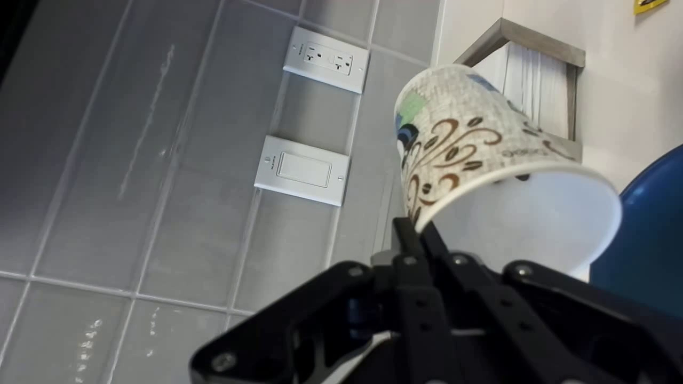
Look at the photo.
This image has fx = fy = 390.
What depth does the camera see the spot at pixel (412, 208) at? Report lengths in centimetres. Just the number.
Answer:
16.2
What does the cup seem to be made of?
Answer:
Paper
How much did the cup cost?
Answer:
I can't tell the cup's price from the photo.
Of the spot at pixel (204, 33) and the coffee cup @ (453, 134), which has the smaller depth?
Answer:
coffee cup @ (453, 134)
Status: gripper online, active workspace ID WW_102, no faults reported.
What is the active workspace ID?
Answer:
WW_102
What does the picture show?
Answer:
A black robotic gripper is at a tilted, white-rimmed paper cup with a brown swirl pattern, near a grey tiled wall with an outlet and a switch, with a blue object at the right.
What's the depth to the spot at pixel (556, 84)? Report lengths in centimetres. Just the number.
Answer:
44.3
